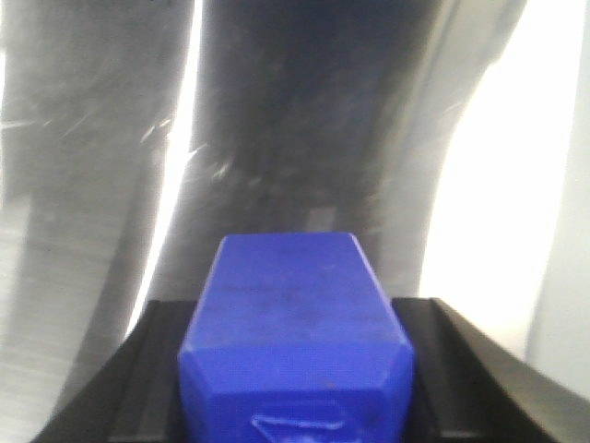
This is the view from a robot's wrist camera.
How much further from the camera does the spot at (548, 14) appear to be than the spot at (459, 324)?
Approximately 19 cm.
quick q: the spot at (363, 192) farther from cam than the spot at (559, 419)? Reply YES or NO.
YES.
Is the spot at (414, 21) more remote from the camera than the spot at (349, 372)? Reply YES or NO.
YES.
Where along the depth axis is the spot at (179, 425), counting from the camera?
Approximately 7 cm.
